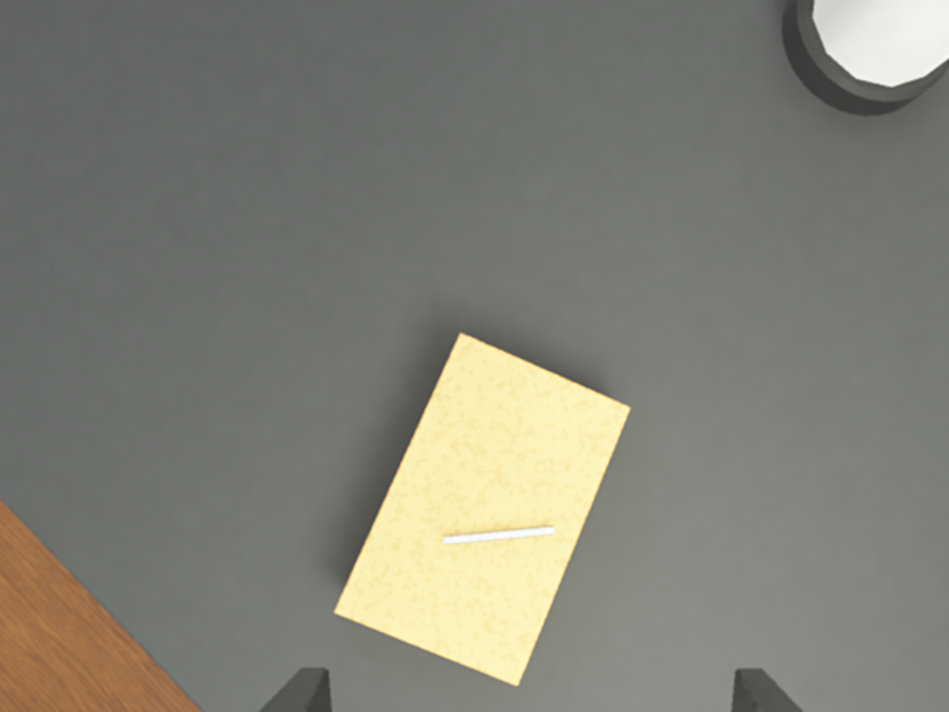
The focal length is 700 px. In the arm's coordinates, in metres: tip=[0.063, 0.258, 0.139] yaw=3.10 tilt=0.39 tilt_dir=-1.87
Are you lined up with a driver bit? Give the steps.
Driver bit: pixel (498, 534)
Spot straight below the gripper: (490, 538)
Offset right in the image ~ 0.004 m
Offset up in the image ~ 0.001 m
Image right, in the arm's axes = (cos(yaw), sin(yaw)) = (cos(3.10), sin(3.10)) = (-0.999, 0.042)
Image up, in the arm's axes = (-sin(yaw), cos(yaw)) = (-0.042, -0.999)
Move = offset right * image right + offset up * image up = 0.004 * (-0.999, 0.042) + 0.001 * (-0.042, -0.999) = (-0.004, -0.001) m
Goal = tip + move = (0.063, 0.258) + (-0.004, -0.001) = (0.059, 0.257) m
Distance to move = sqrt((-0.004)**2 + (-0.001)**2) = 0.004 m
Lined up (within 0.02 m)? 0.004 < 0.02, so yes
